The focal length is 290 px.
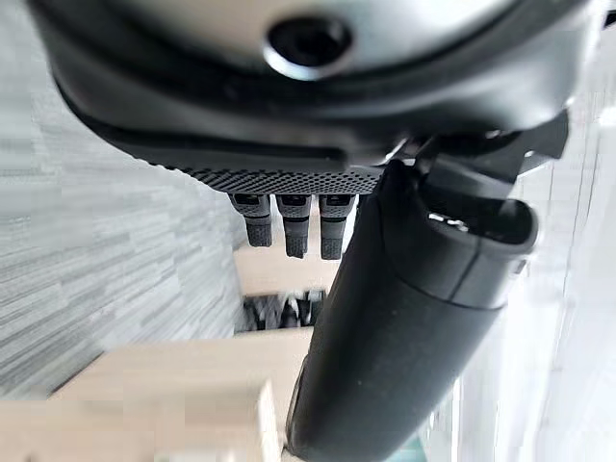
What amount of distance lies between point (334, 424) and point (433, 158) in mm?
68

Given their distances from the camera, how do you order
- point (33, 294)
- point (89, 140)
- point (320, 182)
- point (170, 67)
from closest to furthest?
point (170, 67) → point (320, 182) → point (33, 294) → point (89, 140)

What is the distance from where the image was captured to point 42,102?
83.8 centimetres

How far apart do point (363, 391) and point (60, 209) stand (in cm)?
111.4

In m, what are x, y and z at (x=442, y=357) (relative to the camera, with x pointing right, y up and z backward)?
(0.025, -0.024, -0.061)

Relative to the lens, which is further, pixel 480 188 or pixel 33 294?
pixel 33 294

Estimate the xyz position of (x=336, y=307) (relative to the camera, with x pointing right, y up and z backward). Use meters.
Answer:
(0.003, -0.015, -0.069)

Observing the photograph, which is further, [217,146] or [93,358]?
[93,358]

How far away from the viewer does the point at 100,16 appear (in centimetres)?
4.0

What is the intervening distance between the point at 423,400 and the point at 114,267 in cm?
122.4

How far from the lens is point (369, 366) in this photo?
6.5 centimetres

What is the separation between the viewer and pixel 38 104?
827 millimetres

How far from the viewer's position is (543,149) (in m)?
0.055

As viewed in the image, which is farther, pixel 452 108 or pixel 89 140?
pixel 89 140

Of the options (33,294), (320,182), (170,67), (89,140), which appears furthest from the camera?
(89,140)

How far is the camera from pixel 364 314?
6.2 centimetres

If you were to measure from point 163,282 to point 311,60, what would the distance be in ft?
4.721

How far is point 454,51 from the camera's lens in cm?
4.1

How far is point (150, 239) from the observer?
1.251 meters

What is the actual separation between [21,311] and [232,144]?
0.997 m

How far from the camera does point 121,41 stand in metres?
0.042

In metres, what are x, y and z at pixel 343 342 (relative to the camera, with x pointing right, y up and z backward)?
(0.005, -0.023, -0.067)

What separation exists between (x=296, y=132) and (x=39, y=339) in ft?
3.414
